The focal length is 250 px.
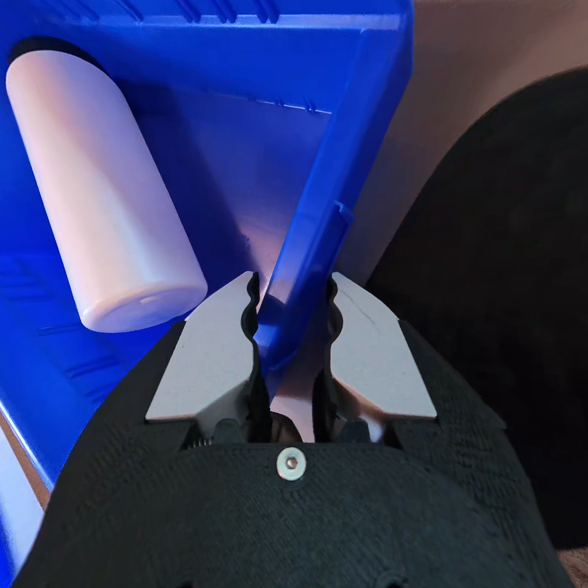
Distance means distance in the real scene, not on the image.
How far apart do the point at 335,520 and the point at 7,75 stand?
0.278 metres

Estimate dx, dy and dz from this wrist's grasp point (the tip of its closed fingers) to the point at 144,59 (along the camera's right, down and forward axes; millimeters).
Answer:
(-102, -151, 25)

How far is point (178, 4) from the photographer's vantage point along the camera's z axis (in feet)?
0.393

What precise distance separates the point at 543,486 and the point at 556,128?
134 mm

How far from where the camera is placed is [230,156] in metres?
0.172

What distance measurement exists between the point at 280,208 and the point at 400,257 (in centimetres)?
8.1

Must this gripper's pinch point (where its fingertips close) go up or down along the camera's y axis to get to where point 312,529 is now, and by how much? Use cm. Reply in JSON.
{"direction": "down", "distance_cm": 4.9}

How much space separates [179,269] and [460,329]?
0.143 meters

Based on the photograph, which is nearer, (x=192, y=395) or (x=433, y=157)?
(x=192, y=395)

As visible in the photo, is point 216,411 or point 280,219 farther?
point 280,219

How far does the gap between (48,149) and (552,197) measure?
0.798 ft

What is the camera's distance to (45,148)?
5.53 inches

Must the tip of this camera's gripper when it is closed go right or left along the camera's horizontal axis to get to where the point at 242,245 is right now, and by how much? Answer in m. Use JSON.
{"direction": "left", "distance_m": 0.036}

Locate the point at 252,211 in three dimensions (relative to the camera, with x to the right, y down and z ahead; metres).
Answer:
(-0.028, -0.056, 0.167)

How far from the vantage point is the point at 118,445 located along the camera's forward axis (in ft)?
0.184

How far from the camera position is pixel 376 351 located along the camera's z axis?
8.0 cm

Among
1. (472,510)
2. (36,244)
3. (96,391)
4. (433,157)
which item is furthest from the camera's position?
(36,244)

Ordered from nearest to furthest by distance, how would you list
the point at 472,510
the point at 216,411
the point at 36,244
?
the point at 472,510 → the point at 216,411 → the point at 36,244

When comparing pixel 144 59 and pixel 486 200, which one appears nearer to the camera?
pixel 486 200

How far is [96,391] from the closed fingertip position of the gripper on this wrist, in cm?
14.0

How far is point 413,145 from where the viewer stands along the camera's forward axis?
126 millimetres

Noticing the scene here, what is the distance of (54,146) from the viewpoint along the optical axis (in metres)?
0.140

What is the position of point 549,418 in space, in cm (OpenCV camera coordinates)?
(9.7, 4.7, 9.3)

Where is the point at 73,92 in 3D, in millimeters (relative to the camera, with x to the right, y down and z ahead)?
(-134, -122, 150)

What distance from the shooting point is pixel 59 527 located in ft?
0.146

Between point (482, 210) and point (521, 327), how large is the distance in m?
0.048

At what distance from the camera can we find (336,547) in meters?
0.039
